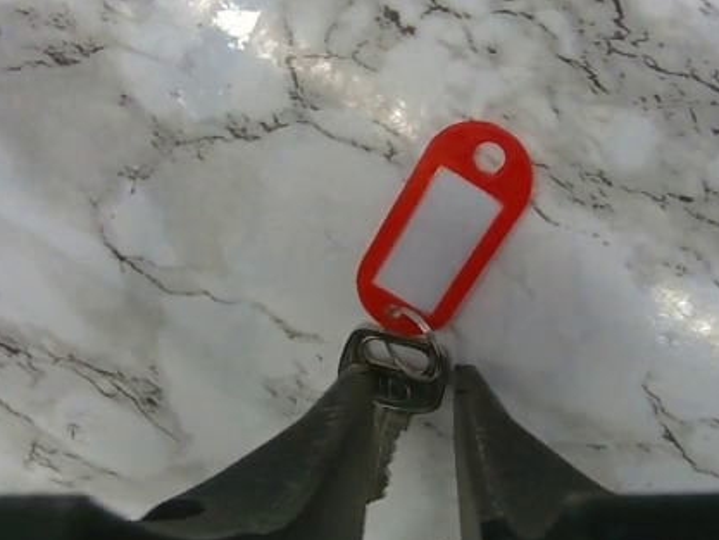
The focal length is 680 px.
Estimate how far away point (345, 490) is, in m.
0.103
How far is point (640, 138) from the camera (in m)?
0.122
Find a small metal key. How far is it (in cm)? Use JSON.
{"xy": [406, 390], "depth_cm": 15.2}
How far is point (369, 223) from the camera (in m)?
0.140
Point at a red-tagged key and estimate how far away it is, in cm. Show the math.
Pixel: (462, 197)
Edges: (399, 198), (491, 259)
Size in the image = √((491 - 399)² + (259 - 198)²) = 110 px
Actual size ≈ 2.2 cm
Depth = focal length · actual size / size in the image = 680 · 2.2 / 110 = 13.6 cm
